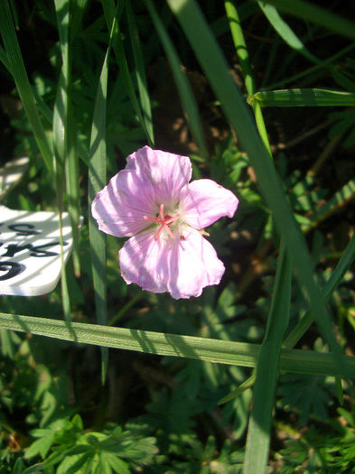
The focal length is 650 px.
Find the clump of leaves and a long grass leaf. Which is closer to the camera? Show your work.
Clump of leaves: pixel (90, 449), depth ≈ 18.7 cm
Long grass leaf: pixel (94, 190), depth ≈ 16.1 cm
Comparison: 16.1 < 18.7
Closer: long grass leaf
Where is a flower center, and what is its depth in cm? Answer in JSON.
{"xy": [163, 222], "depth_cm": 16.7}
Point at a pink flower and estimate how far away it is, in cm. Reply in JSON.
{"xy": [163, 222], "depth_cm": 16.7}
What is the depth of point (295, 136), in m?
0.234
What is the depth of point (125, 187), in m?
0.162
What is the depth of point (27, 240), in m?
0.184
